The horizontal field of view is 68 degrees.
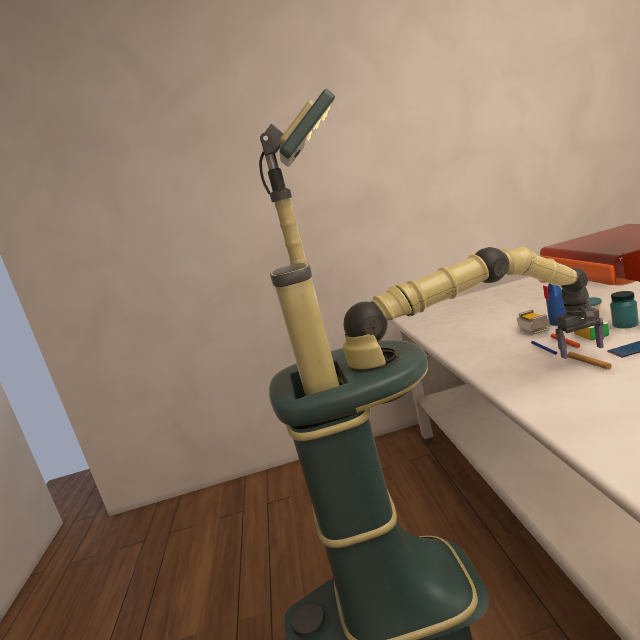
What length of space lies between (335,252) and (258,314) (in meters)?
0.542

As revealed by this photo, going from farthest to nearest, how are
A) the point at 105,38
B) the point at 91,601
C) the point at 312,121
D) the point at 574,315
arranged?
the point at 105,38
the point at 91,601
the point at 574,315
the point at 312,121

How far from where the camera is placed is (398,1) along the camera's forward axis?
238.3 centimetres

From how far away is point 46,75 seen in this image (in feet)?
7.410

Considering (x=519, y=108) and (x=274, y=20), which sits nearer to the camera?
(x=274, y=20)

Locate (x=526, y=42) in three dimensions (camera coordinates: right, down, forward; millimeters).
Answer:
(1082, -1454, 2502)

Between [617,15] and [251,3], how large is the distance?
192.3 cm

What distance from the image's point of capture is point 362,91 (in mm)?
2451

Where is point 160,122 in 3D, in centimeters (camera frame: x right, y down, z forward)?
(-78.9, -97.8, 236.3)

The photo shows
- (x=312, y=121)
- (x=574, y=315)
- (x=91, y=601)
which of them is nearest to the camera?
(x=312, y=121)

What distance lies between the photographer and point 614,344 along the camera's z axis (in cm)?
156.2

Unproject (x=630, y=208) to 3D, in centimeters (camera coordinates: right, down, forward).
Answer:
(180.2, -64.7, 277.0)

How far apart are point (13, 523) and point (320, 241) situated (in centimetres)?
212.4

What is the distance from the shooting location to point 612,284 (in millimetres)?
2137

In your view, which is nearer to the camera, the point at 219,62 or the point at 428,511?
the point at 428,511

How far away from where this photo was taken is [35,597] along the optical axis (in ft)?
7.339

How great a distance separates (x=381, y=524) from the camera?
1.234 m

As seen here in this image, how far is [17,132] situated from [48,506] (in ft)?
6.612

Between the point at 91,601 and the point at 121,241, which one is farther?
the point at 121,241

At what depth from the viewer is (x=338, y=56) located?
2.401 metres

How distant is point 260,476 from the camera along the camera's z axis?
2.768 meters

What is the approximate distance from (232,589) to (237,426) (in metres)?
0.932

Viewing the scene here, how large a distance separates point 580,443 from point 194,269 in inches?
78.24
